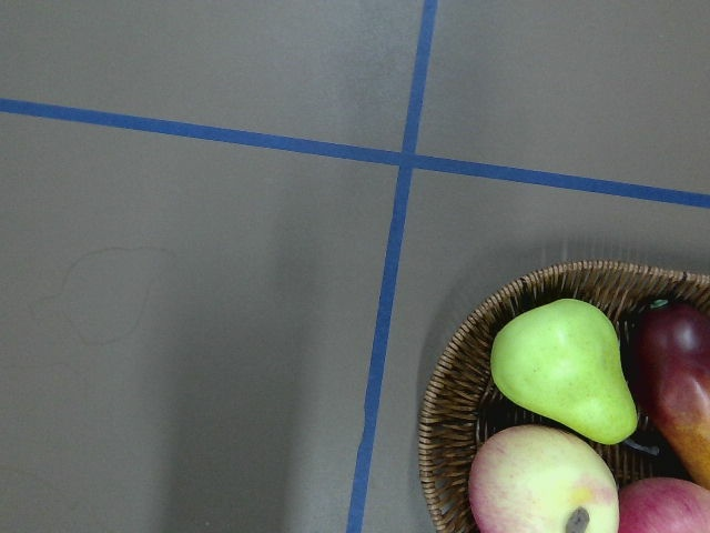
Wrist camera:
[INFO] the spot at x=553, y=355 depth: 29 cm
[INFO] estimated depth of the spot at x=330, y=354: 36 cm
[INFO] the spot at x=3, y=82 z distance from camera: 37 cm
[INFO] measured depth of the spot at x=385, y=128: 37 cm
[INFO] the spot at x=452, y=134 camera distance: 37 cm
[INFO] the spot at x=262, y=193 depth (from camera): 37 cm
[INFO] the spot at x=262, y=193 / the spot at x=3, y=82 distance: 21 cm
